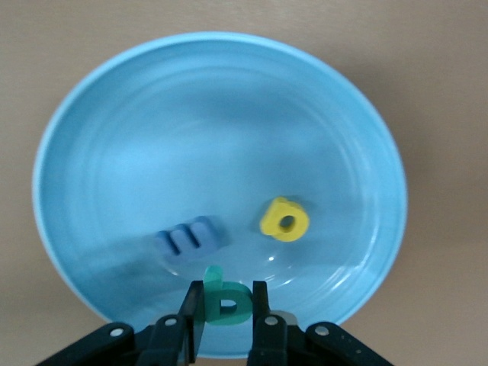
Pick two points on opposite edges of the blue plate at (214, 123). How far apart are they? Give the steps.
Real size: about 18.6 cm
Opposite edges: (33, 182), (405, 179)
Apparent size = sqrt((405 - 33)^2 + (182 - 179)^2) = 372 px
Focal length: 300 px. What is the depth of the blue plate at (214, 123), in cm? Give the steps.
Distance = focal length * real size / apparent size = 300 * 18.6 / 372 = 15.0 cm
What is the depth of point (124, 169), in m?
0.165
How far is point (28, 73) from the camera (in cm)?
15.2
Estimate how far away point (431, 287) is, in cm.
20.7
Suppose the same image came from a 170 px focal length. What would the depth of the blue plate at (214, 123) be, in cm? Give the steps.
Distance = focal length * real size / apparent size = 170 * 18.6 / 372 = 8.5 cm
